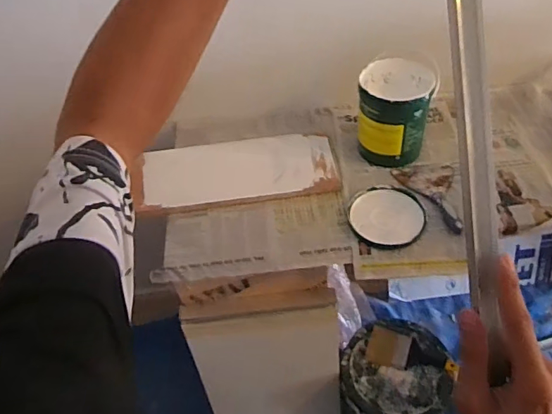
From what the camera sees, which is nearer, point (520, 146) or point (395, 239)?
point (395, 239)

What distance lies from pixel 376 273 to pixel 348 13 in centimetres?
74.1

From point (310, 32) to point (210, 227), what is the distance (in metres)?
0.64

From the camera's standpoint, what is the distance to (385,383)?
1.37 meters

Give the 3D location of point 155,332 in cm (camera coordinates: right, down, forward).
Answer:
(-28.4, 29.8, 116.6)

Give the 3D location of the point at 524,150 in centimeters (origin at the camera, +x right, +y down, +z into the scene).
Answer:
(64.6, -14.7, 125.1)

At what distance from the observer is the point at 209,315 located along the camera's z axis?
3.995ft

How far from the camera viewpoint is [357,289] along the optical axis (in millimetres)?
1794

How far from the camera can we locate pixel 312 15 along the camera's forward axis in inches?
53.33

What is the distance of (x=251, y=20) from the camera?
4.441ft

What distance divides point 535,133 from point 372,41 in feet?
1.63

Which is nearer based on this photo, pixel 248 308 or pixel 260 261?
pixel 260 261

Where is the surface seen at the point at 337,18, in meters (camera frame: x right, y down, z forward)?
(0.170, -0.521, 1.344)

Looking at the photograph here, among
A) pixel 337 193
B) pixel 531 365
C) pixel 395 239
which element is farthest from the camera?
pixel 337 193

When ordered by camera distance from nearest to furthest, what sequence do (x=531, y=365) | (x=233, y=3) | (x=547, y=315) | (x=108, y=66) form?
(x=531, y=365) → (x=108, y=66) → (x=233, y=3) → (x=547, y=315)

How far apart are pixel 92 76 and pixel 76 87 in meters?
0.02

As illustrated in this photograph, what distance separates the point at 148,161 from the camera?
1.33m

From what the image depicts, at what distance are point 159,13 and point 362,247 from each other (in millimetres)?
810

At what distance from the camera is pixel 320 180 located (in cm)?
119.3

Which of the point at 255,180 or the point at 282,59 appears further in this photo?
the point at 282,59

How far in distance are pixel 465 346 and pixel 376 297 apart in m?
1.61

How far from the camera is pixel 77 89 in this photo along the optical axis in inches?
14.27

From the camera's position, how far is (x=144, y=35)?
1.121 feet
